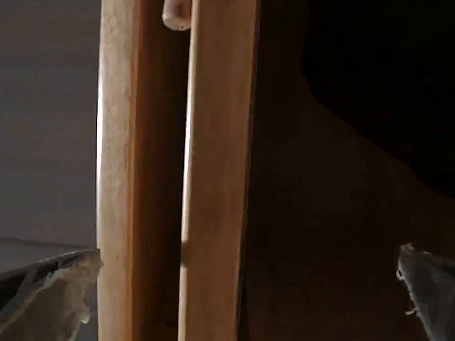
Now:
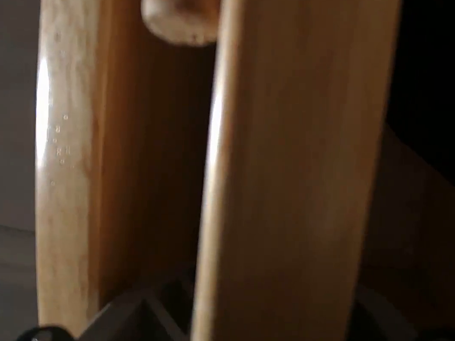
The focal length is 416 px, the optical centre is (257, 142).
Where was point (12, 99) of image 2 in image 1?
[1, 114]
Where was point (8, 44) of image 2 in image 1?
out of view
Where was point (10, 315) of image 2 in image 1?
hidden
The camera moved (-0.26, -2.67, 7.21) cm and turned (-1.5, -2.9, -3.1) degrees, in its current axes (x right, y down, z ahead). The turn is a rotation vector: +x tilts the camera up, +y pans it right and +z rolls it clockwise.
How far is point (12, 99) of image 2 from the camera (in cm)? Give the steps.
Same point in image 1: (1, 114)
Lens distortion: too large to triangulate
Estimated depth ≈ 89.7 cm
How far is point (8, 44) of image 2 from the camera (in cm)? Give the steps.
Same point in image 1: out of view, so can't triangulate
Estimated depth ≈ 87.3 cm
